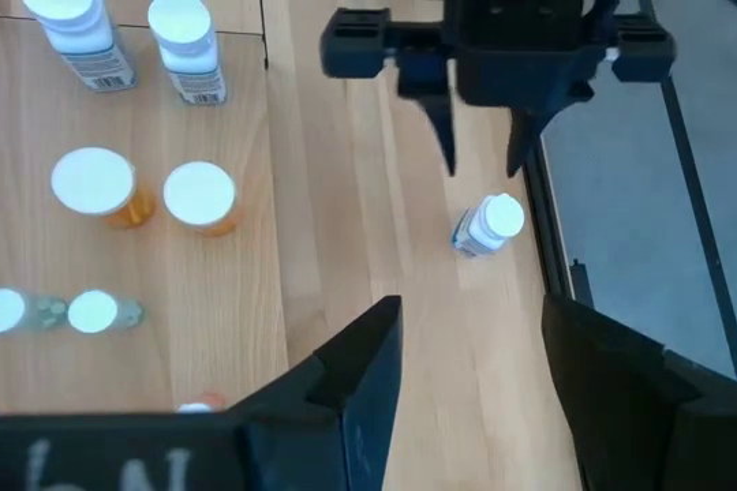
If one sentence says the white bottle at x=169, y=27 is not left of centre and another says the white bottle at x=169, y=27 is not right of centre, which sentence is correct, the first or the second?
The second.
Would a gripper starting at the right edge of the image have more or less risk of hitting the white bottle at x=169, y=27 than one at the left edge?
Less.
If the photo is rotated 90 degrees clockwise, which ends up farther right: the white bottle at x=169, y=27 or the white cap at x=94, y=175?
The white bottle.
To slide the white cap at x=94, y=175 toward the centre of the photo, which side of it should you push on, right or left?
Left.
